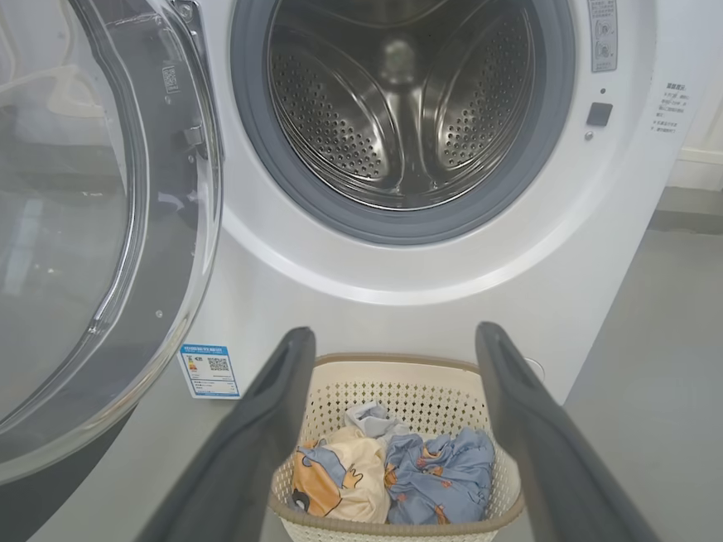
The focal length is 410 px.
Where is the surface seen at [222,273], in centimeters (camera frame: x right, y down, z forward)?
(-15.8, 0.3, 48.8)

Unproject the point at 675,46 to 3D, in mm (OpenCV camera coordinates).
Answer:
(282, -203, 329)

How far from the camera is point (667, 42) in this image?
0.328 metres

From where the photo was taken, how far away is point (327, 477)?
452 mm

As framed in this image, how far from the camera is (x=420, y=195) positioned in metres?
0.470

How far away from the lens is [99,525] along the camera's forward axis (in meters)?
0.500

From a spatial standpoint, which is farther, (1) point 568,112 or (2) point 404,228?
(2) point 404,228

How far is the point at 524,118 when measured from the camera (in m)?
0.406

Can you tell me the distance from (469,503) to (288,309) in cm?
30.8

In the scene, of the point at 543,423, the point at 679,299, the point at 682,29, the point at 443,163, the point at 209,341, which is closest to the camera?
the point at 543,423

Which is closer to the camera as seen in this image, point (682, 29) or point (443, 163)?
point (682, 29)

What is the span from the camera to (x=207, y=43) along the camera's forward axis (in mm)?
368

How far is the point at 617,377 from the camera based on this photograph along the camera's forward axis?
2.242 ft

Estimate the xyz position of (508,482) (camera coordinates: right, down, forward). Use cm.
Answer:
(16.7, 24.2, 45.3)

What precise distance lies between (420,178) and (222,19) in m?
0.246

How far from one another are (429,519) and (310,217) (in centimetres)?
35.9

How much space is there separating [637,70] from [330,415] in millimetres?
537

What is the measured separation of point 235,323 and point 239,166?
20.5 centimetres

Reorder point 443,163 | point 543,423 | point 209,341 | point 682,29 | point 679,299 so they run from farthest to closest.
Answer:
point 679,299 > point 209,341 > point 443,163 > point 682,29 > point 543,423

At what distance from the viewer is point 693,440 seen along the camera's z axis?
57.4 cm

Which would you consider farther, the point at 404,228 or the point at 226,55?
the point at 404,228

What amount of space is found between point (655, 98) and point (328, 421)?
0.540 m

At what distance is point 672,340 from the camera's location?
2.522ft
